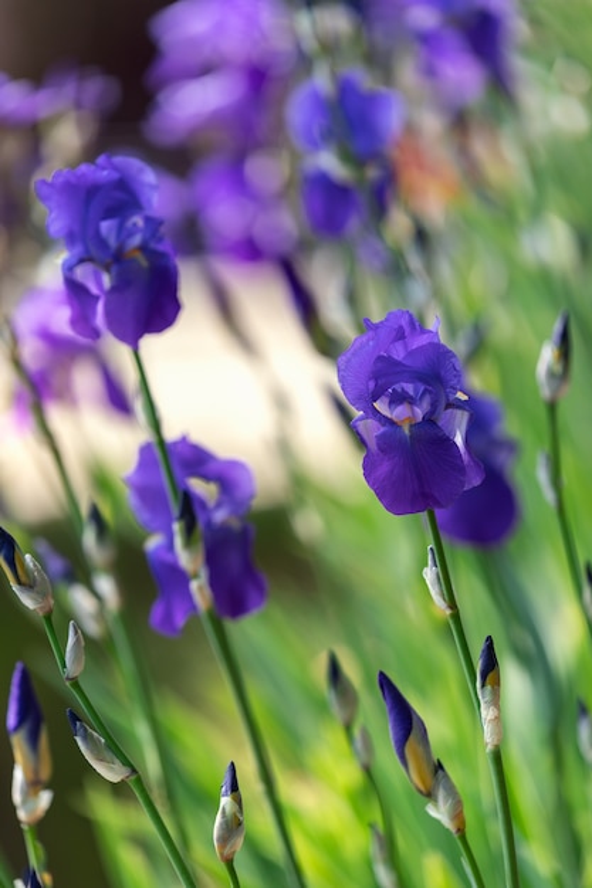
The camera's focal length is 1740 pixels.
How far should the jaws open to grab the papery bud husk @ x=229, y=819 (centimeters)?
approximately 1.3 cm
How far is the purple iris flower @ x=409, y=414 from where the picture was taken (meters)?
approximately 0.803 m
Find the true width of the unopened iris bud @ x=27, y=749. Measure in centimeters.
approximately 1.8 cm
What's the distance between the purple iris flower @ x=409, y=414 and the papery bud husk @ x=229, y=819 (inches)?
approximately 8.3 in
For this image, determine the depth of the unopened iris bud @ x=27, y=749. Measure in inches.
approximately 34.6 in
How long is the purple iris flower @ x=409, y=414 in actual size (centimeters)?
approximately 9.0 cm
